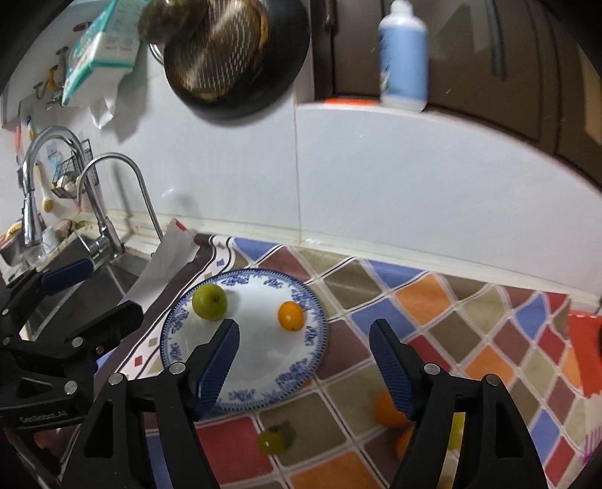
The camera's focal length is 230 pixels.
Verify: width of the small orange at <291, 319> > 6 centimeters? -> nope
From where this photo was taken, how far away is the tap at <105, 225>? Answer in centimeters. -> 41.1
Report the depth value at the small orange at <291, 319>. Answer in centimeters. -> 26.8
